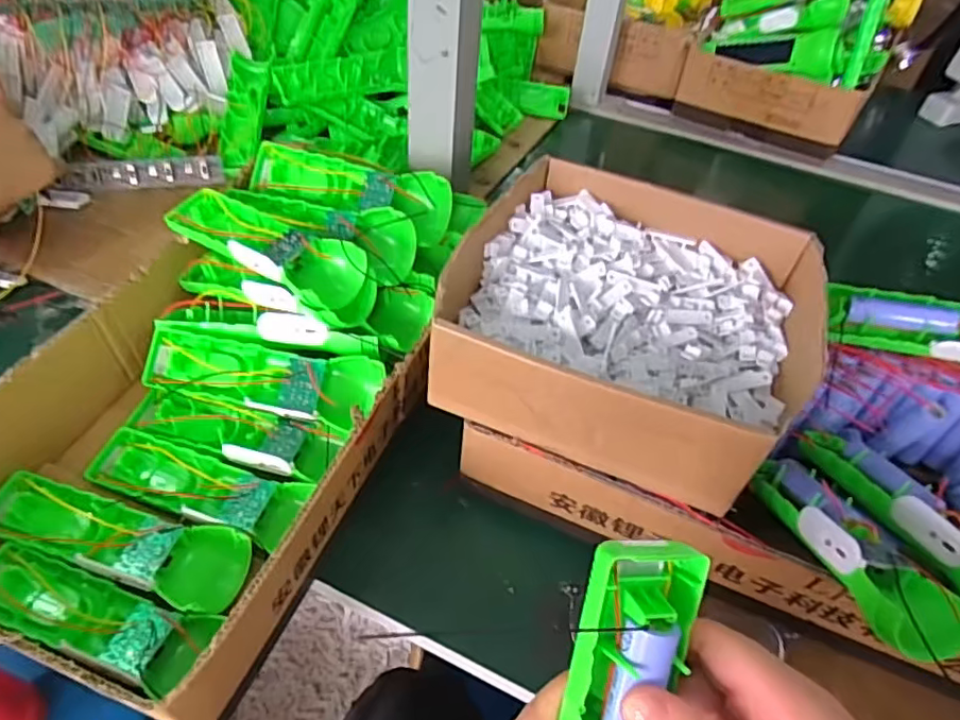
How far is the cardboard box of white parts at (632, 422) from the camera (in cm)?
40.1
